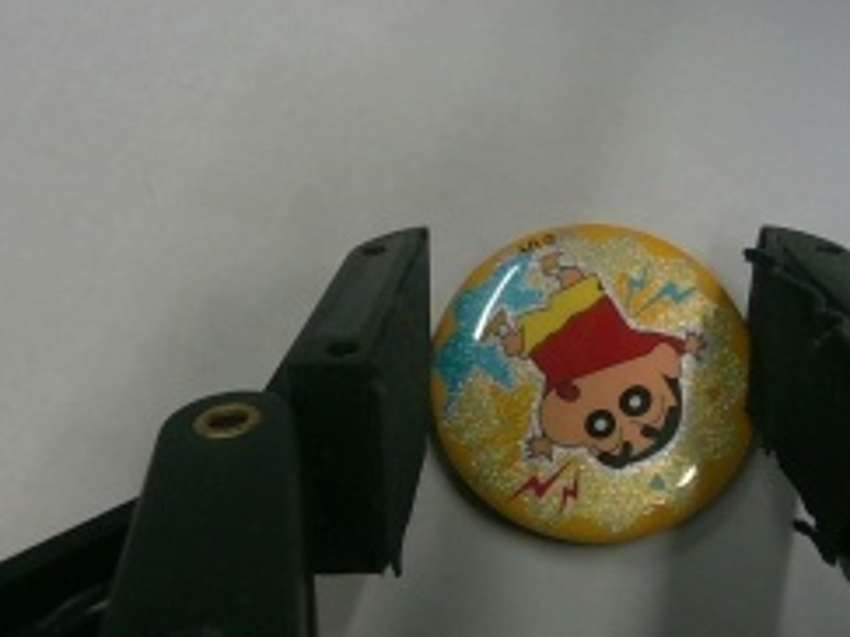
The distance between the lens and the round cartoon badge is 9 cm.
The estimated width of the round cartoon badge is 4 cm.
